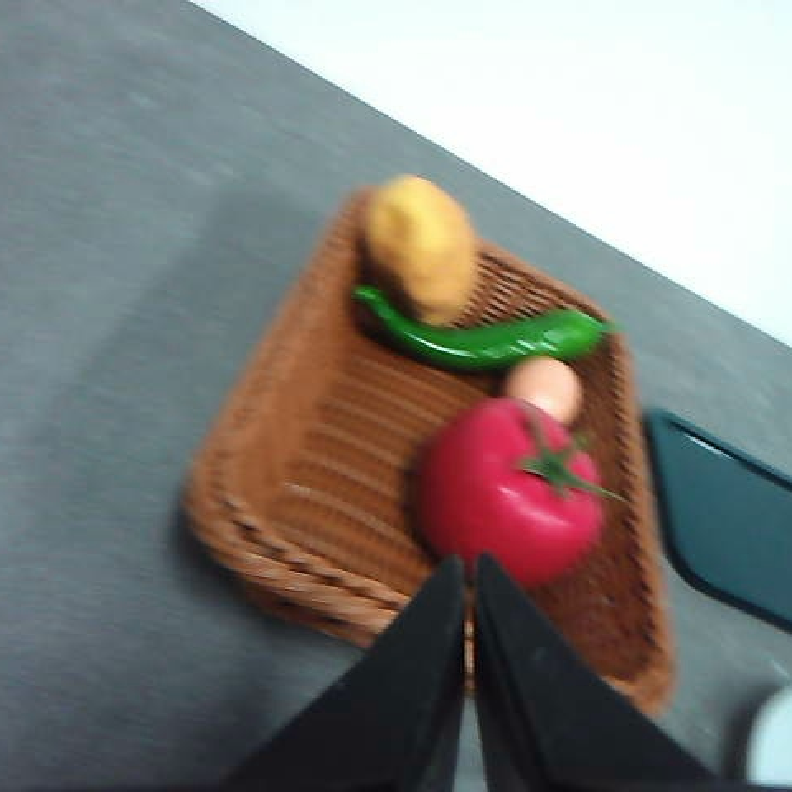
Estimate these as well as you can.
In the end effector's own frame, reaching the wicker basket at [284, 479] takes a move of 81 millimetres to the left, 77 millimetres down and 188 millimetres forward.
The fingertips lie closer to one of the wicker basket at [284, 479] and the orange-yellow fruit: the wicker basket.
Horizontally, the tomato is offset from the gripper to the right.
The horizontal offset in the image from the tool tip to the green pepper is 7 millimetres to the right.
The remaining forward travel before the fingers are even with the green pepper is 317 millimetres.
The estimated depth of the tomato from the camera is 300 millimetres.
